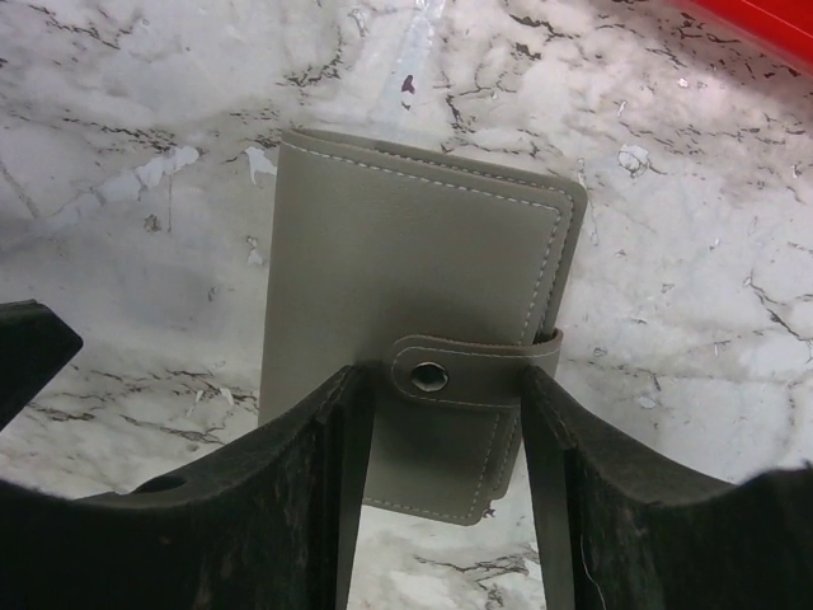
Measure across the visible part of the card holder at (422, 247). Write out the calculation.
Real size ≈ 8.1 cm
Edge pixels: (266, 304), (556, 357)
Apparent size = √((556 − 266)² + (357 − 304)²) = 295 px
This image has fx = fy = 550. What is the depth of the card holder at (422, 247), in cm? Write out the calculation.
Depth = focal length × real size ÷ apparent size = 550 × 8.1 ÷ 295 = 15.1 cm
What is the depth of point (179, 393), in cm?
18.0
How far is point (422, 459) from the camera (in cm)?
16.7
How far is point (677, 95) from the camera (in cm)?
13.9
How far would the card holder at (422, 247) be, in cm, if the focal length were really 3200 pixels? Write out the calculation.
Depth = focal length × real size ÷ apparent size = 3200 × 8.1 ÷ 295 = 87.9 cm
